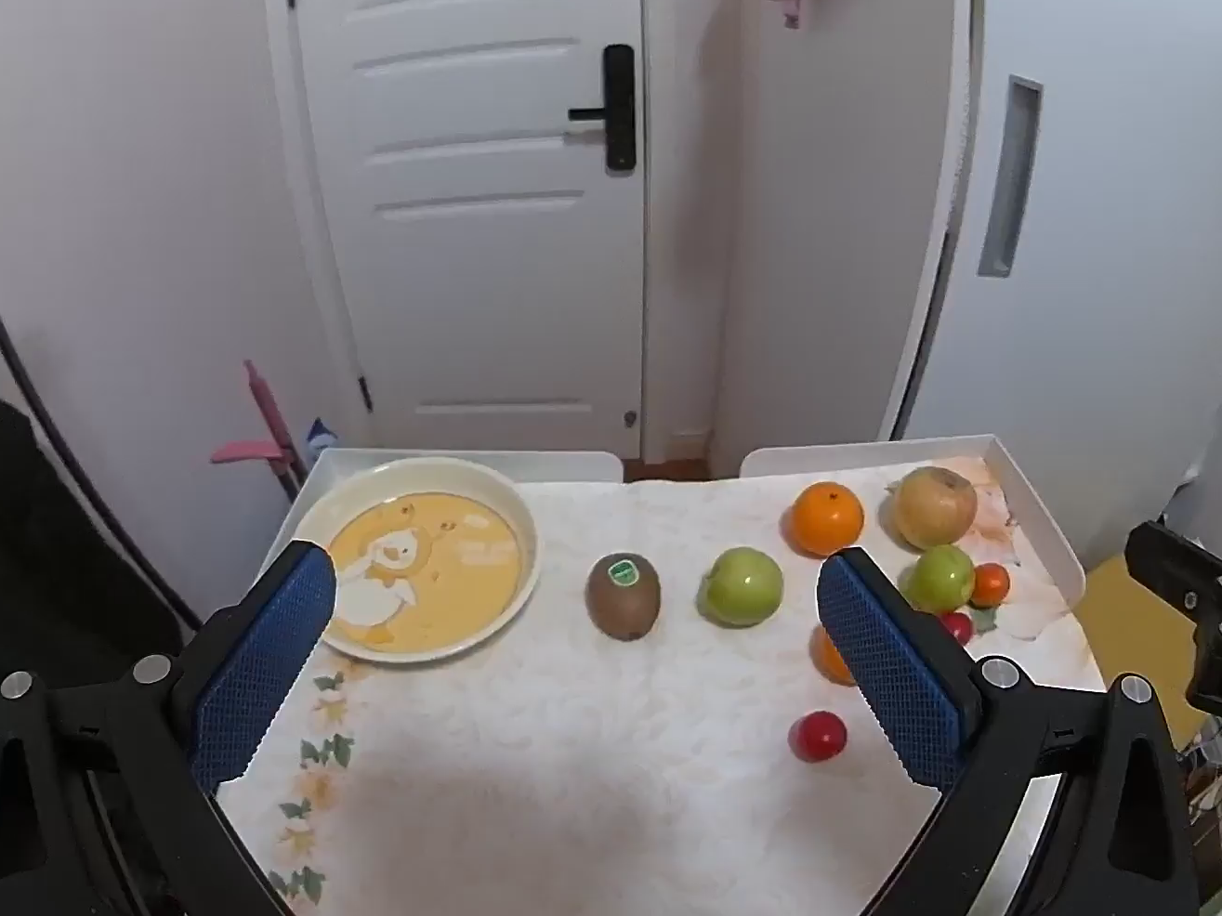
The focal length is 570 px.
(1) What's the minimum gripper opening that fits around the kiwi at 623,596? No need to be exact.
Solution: 5 centimetres
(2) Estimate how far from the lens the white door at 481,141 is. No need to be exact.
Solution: 112 centimetres
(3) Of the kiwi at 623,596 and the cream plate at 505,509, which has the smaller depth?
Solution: the kiwi
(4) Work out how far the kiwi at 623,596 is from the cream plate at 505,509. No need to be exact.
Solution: 13 centimetres
